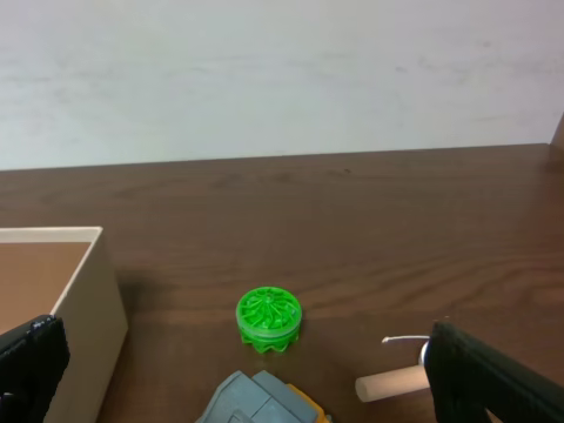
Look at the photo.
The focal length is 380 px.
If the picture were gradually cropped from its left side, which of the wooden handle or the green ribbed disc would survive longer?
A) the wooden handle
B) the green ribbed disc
A)
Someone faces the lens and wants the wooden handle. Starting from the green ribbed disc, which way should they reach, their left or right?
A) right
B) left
B)
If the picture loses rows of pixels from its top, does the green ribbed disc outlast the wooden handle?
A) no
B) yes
A)
